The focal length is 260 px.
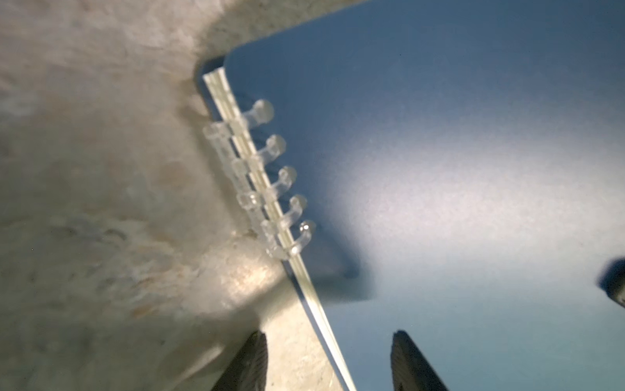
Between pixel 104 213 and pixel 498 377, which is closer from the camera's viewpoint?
pixel 104 213

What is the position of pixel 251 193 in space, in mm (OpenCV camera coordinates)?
(-19, -1, 87)

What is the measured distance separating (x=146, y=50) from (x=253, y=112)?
0.03 meters

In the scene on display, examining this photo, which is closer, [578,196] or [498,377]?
[578,196]

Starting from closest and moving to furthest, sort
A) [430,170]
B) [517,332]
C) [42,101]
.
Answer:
[42,101]
[430,170]
[517,332]

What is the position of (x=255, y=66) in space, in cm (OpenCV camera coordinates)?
(-1.6, -3.4, 7.5)

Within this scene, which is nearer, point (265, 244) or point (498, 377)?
point (265, 244)

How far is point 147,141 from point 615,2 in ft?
0.40

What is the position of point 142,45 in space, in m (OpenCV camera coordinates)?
(-0.041, -0.034, 0.065)

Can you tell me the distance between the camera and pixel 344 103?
0.07m

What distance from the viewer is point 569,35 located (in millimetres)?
63

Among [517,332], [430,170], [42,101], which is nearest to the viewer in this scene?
[42,101]

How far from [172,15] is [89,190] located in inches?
1.77

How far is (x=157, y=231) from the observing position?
75 mm

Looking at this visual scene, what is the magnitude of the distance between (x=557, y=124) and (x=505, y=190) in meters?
0.02

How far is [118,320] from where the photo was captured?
2.92 inches

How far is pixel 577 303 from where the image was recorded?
10.4cm

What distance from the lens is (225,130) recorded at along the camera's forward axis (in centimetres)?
7.7

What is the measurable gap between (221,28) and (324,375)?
13.8 centimetres

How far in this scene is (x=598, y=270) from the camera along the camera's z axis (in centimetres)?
9.4

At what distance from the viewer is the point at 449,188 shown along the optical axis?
8.1 centimetres

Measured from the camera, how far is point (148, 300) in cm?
7.7

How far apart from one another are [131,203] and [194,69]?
3.7cm
